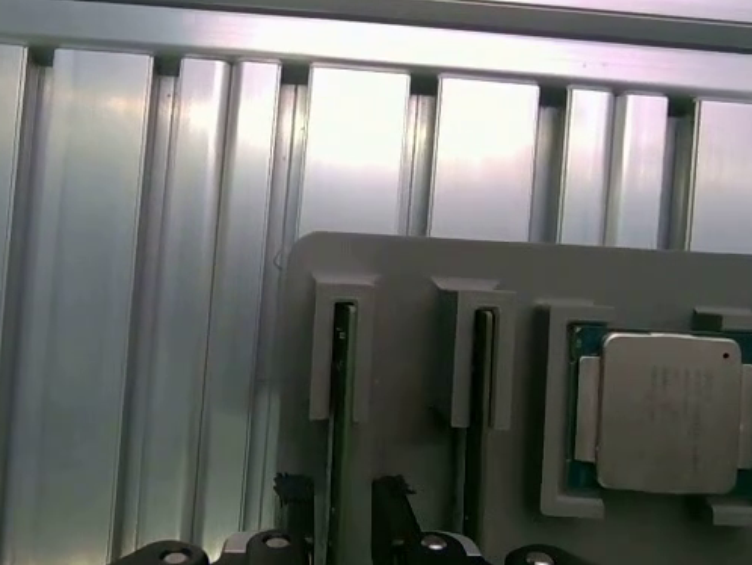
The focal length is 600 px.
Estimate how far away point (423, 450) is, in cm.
17.2
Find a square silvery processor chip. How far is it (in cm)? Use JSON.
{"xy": [669, 413], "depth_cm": 15.9}
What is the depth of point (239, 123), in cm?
18.6
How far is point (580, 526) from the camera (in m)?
0.171
